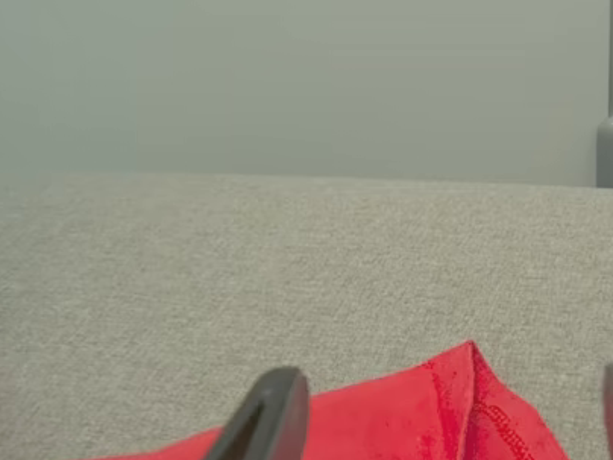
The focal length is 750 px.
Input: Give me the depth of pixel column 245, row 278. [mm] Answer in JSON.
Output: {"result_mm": 349}
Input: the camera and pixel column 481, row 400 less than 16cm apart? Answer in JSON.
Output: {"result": false}
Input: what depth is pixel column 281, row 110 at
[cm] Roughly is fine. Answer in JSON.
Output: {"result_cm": 84}
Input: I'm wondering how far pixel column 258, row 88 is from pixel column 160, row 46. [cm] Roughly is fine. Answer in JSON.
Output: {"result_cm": 12}
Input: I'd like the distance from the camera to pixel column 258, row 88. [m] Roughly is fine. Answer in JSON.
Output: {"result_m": 0.83}
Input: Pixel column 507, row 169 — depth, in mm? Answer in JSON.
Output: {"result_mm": 766}
